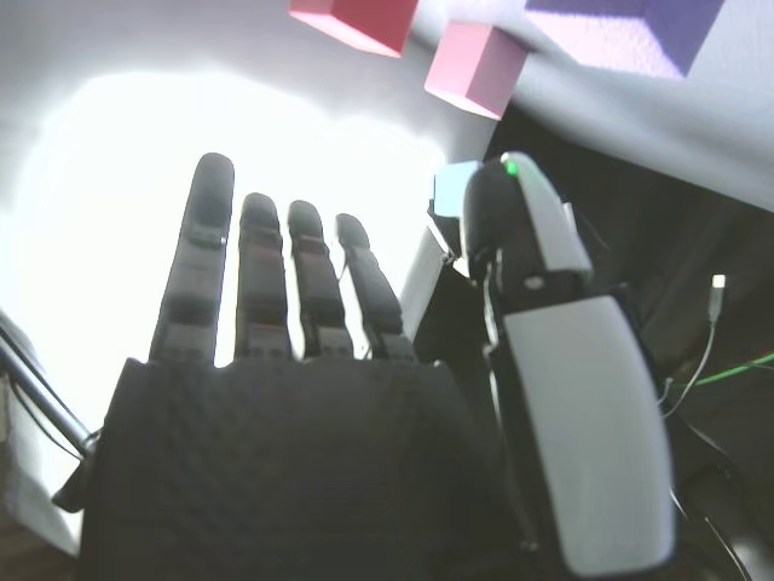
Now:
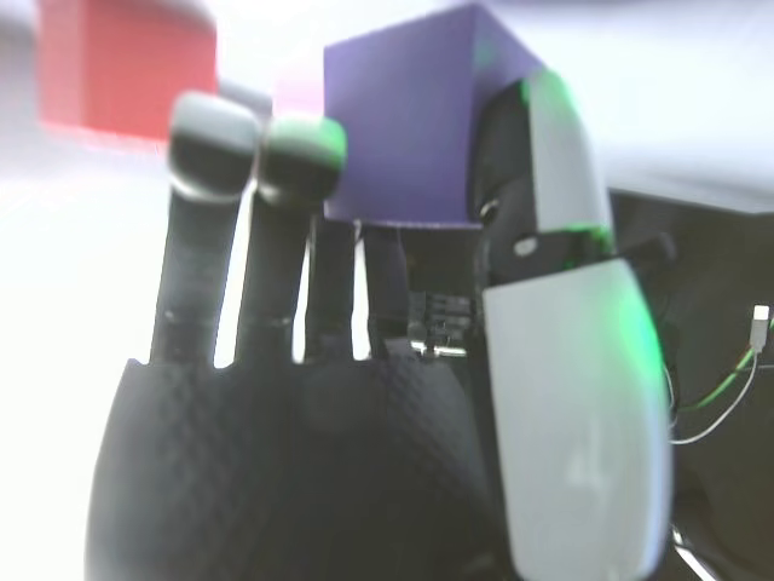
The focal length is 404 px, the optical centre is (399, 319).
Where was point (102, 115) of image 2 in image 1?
[343, 17]
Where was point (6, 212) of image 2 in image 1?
[213, 99]
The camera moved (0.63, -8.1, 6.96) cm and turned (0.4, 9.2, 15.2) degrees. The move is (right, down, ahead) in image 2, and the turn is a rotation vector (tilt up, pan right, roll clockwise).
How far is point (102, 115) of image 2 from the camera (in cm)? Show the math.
In image 1: (343, 17)
Lens distortion: too large to triangulate
Depth by eye ≈ 17.3 cm
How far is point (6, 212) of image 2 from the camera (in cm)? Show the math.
In image 1: (213, 99)
Lens distortion: too large to triangulate
Depth by eye ≈ 34.2 cm
